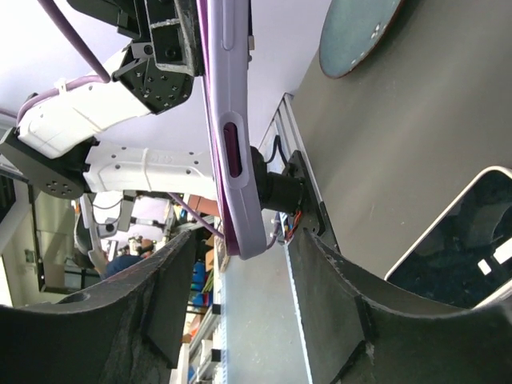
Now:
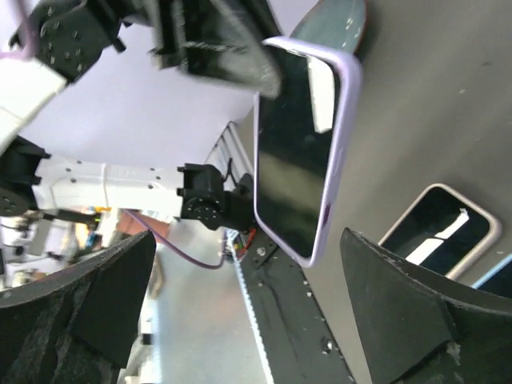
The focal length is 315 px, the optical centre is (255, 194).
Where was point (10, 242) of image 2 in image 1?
[102, 221]
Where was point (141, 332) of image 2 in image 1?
[212, 304]
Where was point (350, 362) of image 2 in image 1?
hidden
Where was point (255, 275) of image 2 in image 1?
[300, 259]
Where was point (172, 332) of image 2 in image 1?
[235, 305]
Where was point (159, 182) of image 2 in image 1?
[197, 167]
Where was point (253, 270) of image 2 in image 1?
[298, 254]
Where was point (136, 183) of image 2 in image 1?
[174, 168]
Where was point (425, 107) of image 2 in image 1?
[492, 57]
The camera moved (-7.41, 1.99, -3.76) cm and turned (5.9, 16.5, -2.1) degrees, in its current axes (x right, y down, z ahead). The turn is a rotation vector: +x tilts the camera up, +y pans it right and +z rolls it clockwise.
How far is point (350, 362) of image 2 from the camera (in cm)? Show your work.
Match in image 1: hidden, so can't triangulate
Depth by eye ≈ 33.8 cm
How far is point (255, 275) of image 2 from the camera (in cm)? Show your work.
Match in image 1: (300, 259)
Lens distortion: small
Without the rotation = (300, 259) rotated by (-5.9, -16.5, 2.1) degrees = (205, 294)
Parallax in x = 205 − 255 = -50 px
Pixels from centre = 205 − 255 = -50 px
Depth = (focal length × move right − pixels from centre × move ahead) ÷ parallax = (315 × (-7.41) − (-50) × (-3.76)) ÷ (-50) = (-2334.15 − 188) ÷ (-50) = -2522.15 ÷ (-50) = 50.4 cm
